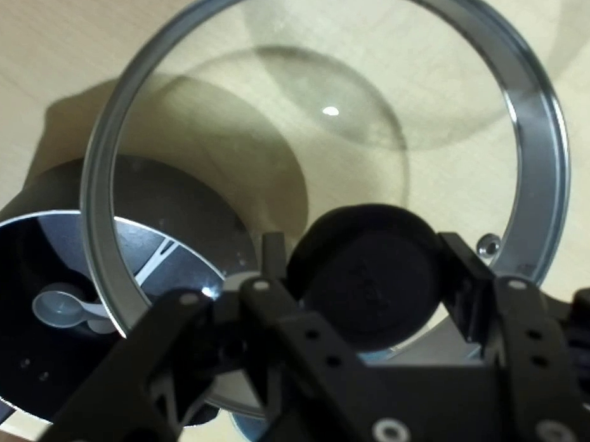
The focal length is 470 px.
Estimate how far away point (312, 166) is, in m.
0.350
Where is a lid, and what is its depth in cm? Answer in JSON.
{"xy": [308, 92], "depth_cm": 32.3}
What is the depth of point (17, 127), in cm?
33.7
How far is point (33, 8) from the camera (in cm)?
29.7
